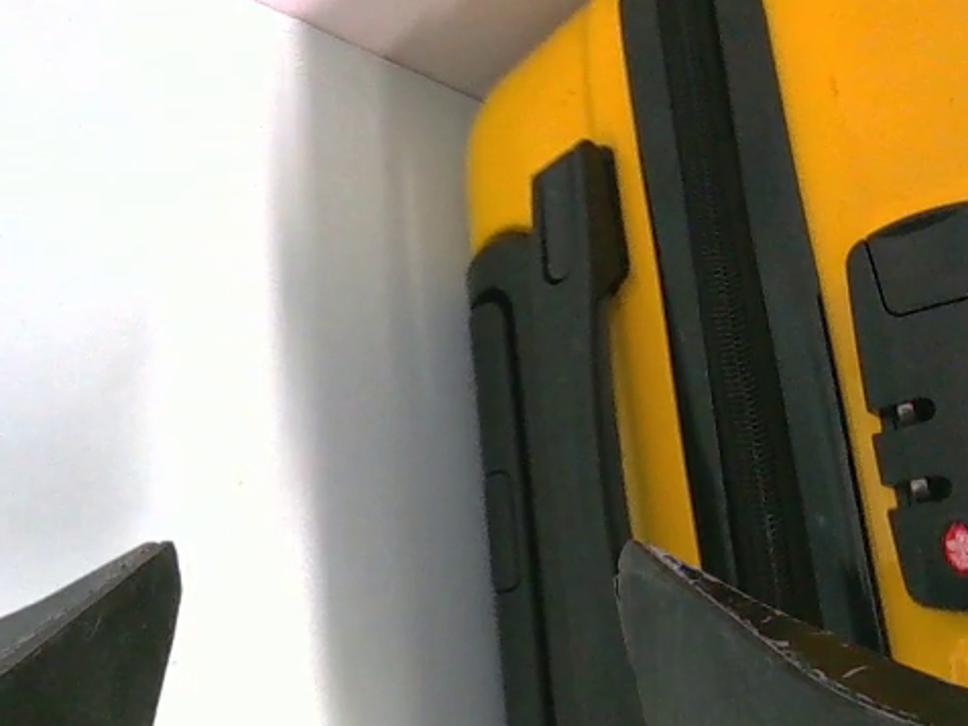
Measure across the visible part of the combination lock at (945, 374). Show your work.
Actual size ≈ 8.1 cm
Edges: (945, 206), (945, 609)
Size in pixels = 609 - 206 = 403 px
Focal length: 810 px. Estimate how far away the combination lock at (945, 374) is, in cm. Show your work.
Depth = focal length * actual size / size in pixels = 810 * 8.1 / 403 = 16.3 cm
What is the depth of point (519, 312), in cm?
26.6
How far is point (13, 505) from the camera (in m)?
0.21
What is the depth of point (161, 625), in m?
0.14
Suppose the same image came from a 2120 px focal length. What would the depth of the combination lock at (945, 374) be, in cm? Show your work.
Depth = focal length * actual size / size in pixels = 2120 * 8.1 / 403 = 42.6 cm
